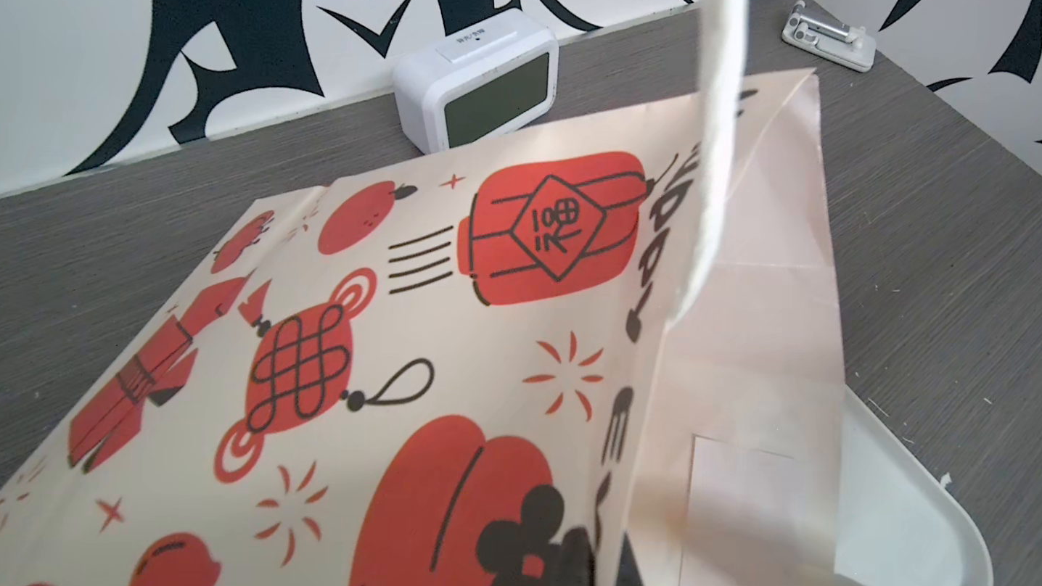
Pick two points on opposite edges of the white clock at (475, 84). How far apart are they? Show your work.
Real span ≈ 14.0 cm
Endpoints: (400, 119), (557, 48)
Span in pixels = √((557 - 400)² + (119 - 48)²) = 172 px
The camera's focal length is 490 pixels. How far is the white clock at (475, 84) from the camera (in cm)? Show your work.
Depth = focal length · real span / span in pixels = 490 · 14.0 / 172 = 39.9 cm
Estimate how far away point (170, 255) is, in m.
0.33
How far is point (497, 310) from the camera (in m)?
0.15
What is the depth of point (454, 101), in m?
0.36
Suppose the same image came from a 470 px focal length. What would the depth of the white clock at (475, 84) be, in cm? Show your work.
Depth = focal length · real span / span in pixels = 470 · 14.0 / 172 = 38.3 cm
